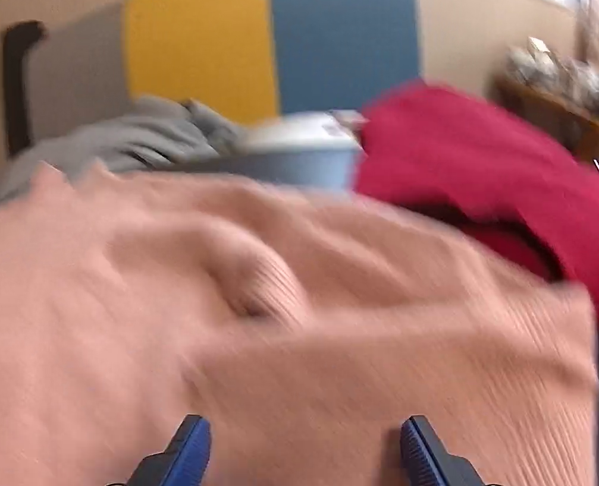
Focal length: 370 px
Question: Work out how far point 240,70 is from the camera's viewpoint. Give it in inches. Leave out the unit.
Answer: 33.4

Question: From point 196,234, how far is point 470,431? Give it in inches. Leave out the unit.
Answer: 7.1

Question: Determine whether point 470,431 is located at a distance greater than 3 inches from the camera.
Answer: yes

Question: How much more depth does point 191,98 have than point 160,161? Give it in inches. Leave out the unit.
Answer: 6.7

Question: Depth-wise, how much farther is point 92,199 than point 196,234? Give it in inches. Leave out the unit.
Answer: 4.7

